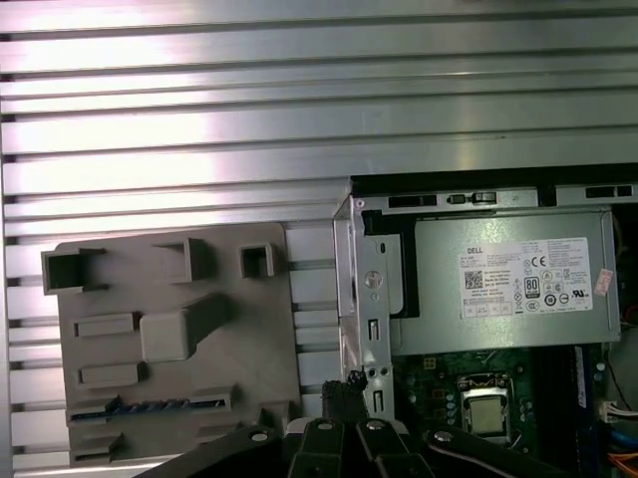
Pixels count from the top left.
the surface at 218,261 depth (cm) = 37.3
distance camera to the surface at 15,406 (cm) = 37.2
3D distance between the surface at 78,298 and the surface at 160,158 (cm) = 15.4
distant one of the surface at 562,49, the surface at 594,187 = surface at 562,49
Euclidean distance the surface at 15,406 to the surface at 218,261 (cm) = 23.9
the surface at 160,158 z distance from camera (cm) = 38.2
